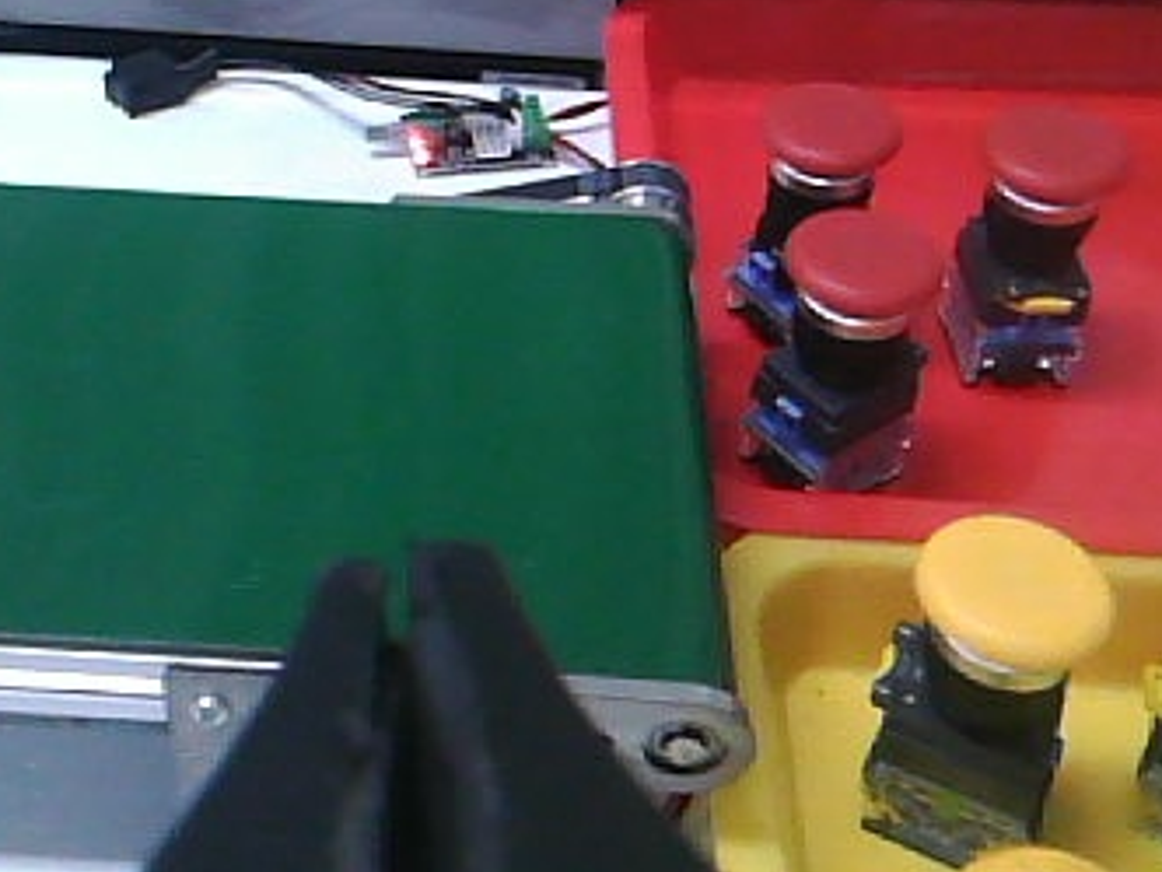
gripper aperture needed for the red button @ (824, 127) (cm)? 3.5
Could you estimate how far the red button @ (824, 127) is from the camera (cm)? 46.4
